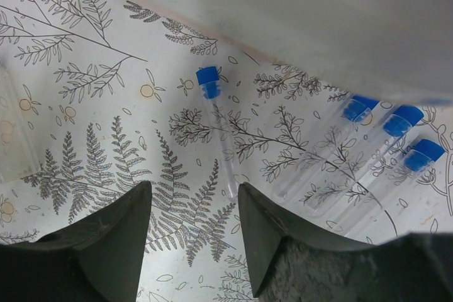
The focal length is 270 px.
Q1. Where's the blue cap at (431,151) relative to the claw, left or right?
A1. right

